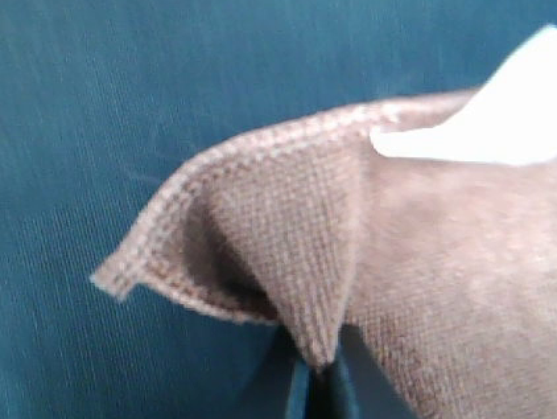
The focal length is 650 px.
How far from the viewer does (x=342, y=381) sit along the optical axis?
95 millimetres

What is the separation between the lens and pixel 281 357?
4.01 inches

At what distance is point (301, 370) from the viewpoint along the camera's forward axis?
0.10 metres

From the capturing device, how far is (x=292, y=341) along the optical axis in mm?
107

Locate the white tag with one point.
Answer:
(515, 113)
